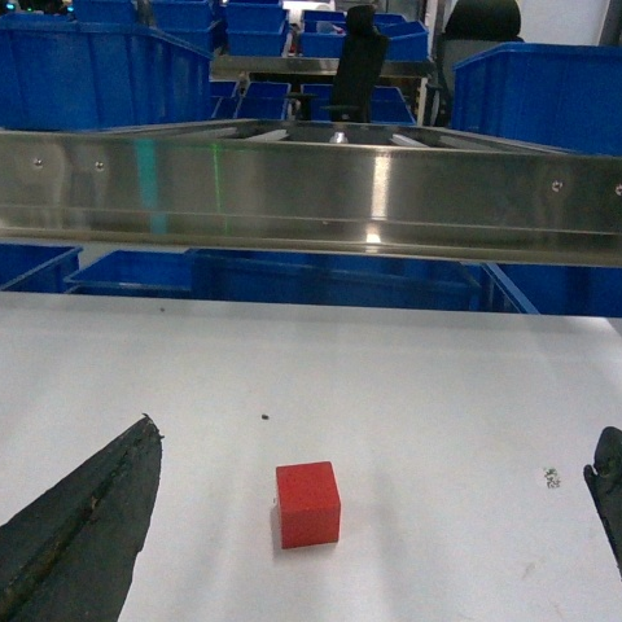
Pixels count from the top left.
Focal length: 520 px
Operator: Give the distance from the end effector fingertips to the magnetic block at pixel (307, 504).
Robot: approximately 216 mm
